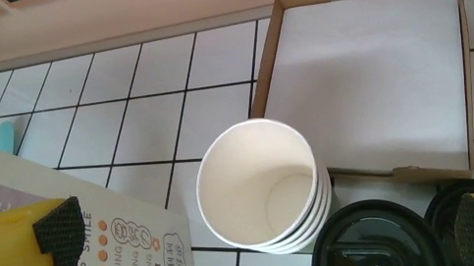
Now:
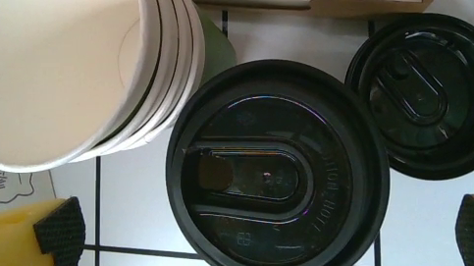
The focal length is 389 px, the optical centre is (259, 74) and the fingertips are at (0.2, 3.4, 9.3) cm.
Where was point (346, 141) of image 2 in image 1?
[424, 249]
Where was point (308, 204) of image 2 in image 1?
out of view
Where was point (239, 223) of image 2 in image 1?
out of view
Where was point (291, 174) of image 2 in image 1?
out of view
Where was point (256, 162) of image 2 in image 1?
[369, 259]
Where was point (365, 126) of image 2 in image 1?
[434, 240]
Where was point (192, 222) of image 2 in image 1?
out of view
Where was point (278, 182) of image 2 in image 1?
out of view
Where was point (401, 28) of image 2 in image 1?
[458, 189]
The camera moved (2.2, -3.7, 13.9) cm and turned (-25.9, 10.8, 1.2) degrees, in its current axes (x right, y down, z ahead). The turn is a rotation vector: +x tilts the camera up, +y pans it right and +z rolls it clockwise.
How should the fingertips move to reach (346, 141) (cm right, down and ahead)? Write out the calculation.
In image 1: (424, 249)
Lens distortion: small
With the camera's turn undone = (424, 249) rotated by (25.9, -10.8, -1.2) degrees = (334, 56)
Shift in y = 56 − 141 = -85 px
Pixels from centre = 56 − 74 = -18 px
Depth = (focal length × move down − pixels from centre × move ahead) / shift = (389 × (-3.7) − (-18) × 13.9) / (-85) = (-1439.3 − (-250.2)) / (-85) = -1189.1 / (-85) = 14.0 cm
Right of the camera = (x − centre x) × depth / focal length = (346 − 259) × 14.0 / 389 = 3.1 cm
Down from the camera = (y − centre y) × depth / focal length = (141 − 74) × 14.0 / 389 = 2.4 cm
From the fingertips = (right, down, depth) − fingertips = (3.1, 2.4, 14.0) − (0.2, 3.4, 9.3) = (2.9, -1.0, 4.7) cm
Would the fingertips close on that exact spot? no
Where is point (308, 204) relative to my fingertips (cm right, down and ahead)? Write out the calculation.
In image 1: out of view, so can't triangulate
Depth by eye ≈ 13.7 cm
Right of the camera = (x − centre x) × depth / focal length = (308 − 259) × 13.7 / 389 = 1.7 cm
Down from the camera = (y − centre y) × depth / focal length = (204 − 74) × 13.7 / 389 = 4.6 cm
From the fingertips = (right, down, depth) − fingertips = (1.7, 4.6, 13.7) − (0.2, 3.4, 9.3) = (1.5, 1.2, 4.4) cm
Would the fingertips close on that exact spot? no
